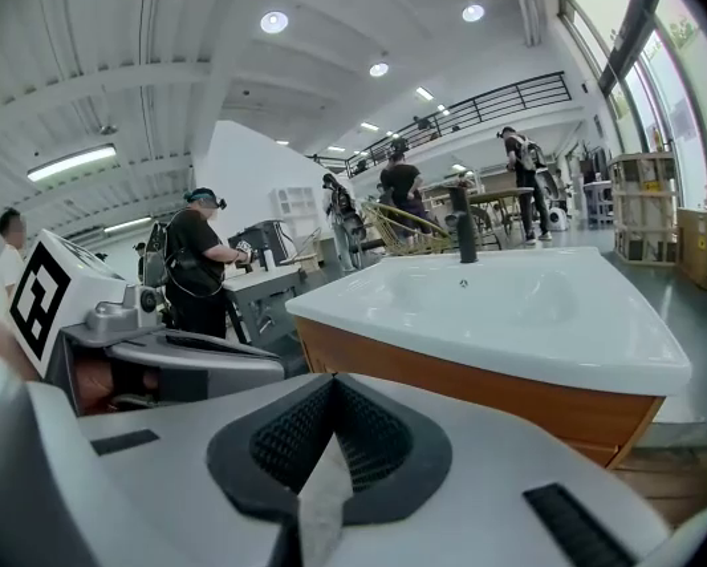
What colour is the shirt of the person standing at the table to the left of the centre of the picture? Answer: Black
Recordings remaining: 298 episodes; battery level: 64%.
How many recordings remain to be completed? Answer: 298 episodes
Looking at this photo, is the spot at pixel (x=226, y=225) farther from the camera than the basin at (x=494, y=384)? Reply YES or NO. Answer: YES.
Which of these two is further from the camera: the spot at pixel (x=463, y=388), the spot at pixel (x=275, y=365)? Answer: The spot at pixel (x=463, y=388).
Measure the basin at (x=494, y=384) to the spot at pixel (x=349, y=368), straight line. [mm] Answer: ~255 millimetres.
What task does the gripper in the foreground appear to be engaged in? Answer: Possibly wiping down a sink
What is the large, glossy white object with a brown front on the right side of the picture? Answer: A washbasin on a cabinet
